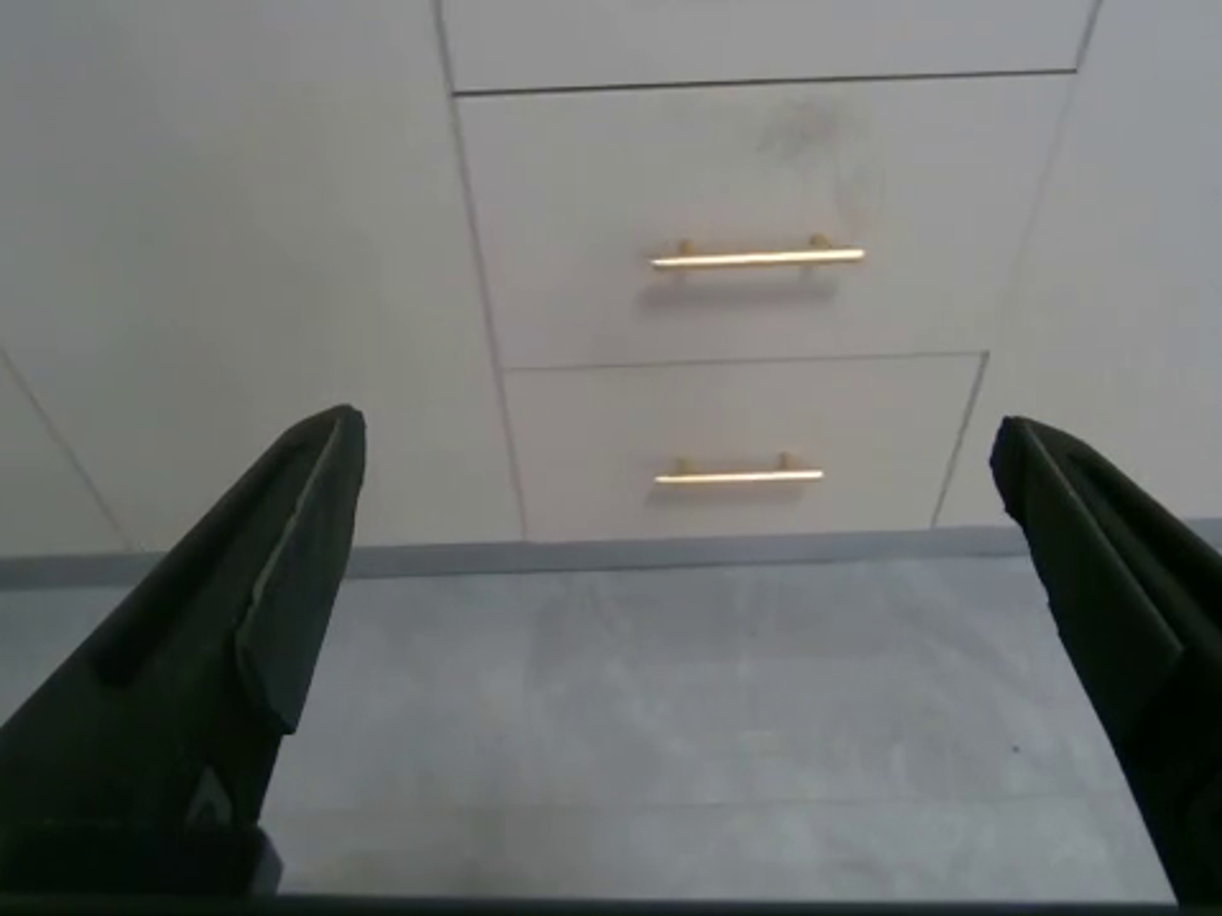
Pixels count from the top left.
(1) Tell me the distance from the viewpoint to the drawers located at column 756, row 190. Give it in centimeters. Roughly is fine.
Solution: Roughly 57 centimeters.
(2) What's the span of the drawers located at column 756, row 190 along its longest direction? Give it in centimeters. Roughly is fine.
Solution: Roughly 39 centimeters.
